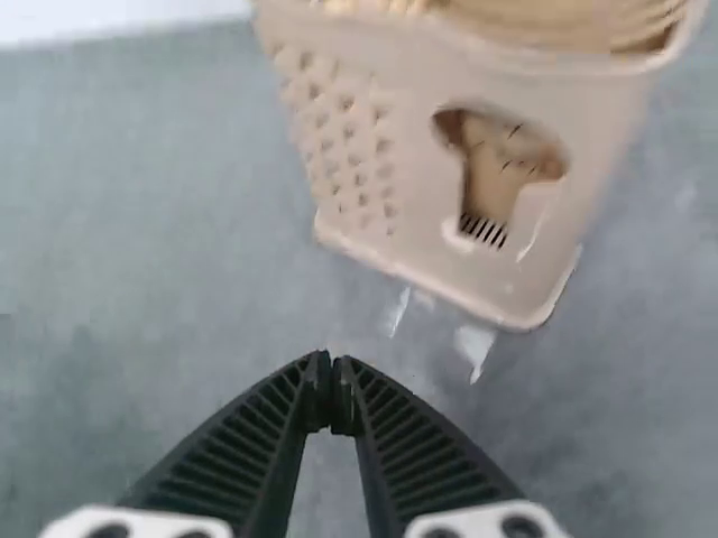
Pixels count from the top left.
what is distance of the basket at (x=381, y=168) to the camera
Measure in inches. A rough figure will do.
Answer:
Approximately 9 inches
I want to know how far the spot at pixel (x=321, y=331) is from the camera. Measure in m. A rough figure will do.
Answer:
Approximately 0.27 meters
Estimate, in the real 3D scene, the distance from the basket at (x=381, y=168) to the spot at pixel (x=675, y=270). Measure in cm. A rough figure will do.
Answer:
Approximately 18 centimeters
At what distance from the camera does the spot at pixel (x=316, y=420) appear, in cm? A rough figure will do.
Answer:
Approximately 12 centimeters
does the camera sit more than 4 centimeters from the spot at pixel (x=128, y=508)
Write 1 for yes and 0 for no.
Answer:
1
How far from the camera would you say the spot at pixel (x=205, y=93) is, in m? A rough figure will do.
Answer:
Approximately 0.39 meters
